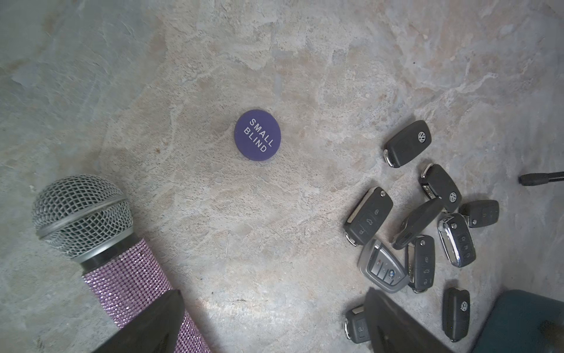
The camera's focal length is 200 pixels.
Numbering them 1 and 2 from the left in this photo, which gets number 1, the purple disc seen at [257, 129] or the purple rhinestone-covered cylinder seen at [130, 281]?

the purple rhinestone-covered cylinder

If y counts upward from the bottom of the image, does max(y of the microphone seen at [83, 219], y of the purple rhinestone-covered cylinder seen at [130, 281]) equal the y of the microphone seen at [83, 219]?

yes

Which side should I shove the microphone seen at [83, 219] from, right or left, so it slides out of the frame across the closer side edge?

right

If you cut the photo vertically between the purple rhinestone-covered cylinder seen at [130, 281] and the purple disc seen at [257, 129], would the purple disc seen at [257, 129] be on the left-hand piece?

no

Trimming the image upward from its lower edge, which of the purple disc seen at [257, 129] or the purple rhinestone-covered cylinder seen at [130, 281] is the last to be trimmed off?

the purple disc

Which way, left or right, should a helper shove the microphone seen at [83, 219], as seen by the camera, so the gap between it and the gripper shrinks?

right

